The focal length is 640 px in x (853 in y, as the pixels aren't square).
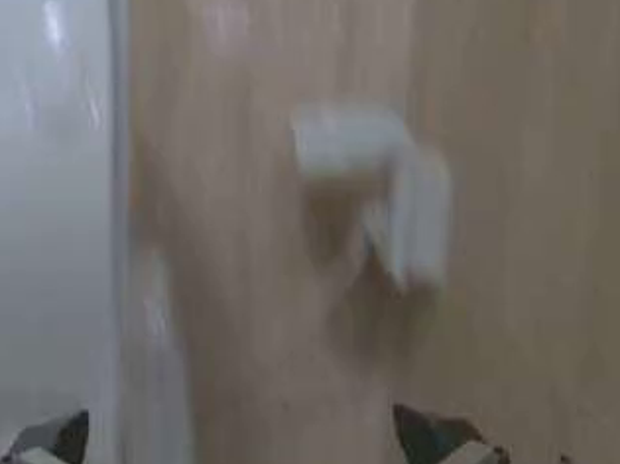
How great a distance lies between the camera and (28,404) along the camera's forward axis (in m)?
0.332

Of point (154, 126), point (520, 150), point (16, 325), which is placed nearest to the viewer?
point (16, 325)

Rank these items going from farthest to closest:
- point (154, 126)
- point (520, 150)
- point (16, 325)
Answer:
1. point (154, 126)
2. point (520, 150)
3. point (16, 325)

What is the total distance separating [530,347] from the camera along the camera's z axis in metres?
0.457

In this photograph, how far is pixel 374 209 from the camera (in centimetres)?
63.7

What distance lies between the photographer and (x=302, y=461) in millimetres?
642

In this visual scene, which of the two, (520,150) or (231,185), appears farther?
(231,185)

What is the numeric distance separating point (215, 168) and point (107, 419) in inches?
12.29

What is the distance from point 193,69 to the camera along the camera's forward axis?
2.025ft

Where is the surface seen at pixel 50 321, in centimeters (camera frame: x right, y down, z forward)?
(-14.1, 3.7, 33.0)

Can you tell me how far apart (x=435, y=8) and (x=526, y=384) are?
30.4 centimetres

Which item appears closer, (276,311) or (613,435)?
(613,435)

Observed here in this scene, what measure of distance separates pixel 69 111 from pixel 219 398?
0.336 m

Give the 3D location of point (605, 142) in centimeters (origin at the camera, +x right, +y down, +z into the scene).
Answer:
(16.5, -3.8, 38.6)

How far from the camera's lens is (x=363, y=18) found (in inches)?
25.45

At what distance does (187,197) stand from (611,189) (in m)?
0.373

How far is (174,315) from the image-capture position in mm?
577

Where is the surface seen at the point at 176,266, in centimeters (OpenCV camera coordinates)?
(-13.1, 2.6, 61.0)

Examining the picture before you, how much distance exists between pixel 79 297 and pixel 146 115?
30.4 cm

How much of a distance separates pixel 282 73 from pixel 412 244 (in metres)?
0.177

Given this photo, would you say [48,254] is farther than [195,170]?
No

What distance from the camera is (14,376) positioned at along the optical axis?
330 mm

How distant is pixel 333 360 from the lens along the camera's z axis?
2.118ft
